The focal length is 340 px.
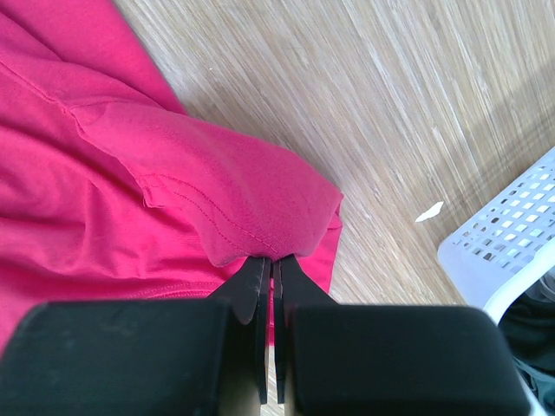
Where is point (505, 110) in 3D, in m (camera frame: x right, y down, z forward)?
(0.189, -0.081, 0.280)

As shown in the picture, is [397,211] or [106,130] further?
[397,211]

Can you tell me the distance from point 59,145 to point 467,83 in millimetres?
295

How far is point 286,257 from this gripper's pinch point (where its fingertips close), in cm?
2.8

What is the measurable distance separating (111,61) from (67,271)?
0.139 m

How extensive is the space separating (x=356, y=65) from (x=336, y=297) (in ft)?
0.642

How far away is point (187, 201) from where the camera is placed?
0.593 ft

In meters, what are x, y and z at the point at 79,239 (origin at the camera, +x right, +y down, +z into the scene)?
(-0.133, 0.021, 0.224)

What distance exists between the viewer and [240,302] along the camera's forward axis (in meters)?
0.081

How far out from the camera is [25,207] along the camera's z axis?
0.704 ft

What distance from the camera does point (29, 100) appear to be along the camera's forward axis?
19.6 cm

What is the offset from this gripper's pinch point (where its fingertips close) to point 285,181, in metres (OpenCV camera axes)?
(0.006, -0.031, 0.026)

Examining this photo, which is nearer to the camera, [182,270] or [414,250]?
[182,270]

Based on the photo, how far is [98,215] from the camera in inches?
8.77

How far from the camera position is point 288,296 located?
0.085 metres

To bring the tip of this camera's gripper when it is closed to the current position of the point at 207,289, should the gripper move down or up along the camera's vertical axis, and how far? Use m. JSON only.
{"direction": "down", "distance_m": 0.044}

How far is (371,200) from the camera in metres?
0.281

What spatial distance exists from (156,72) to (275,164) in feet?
0.321

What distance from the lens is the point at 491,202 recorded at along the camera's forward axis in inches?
11.90

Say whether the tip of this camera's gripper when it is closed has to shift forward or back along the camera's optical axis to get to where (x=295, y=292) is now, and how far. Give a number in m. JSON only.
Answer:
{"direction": "back", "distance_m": 0.061}

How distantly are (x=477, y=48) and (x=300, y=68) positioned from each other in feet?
0.461

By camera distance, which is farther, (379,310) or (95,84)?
(95,84)

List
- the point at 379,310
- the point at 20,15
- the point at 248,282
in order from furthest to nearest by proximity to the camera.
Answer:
1. the point at 20,15
2. the point at 248,282
3. the point at 379,310

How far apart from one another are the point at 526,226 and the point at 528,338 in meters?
0.103

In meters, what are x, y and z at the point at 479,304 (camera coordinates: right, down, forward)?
(0.132, 0.064, 0.222)

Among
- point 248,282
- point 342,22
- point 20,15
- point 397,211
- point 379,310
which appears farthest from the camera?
point 397,211

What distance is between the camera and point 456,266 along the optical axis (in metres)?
0.276
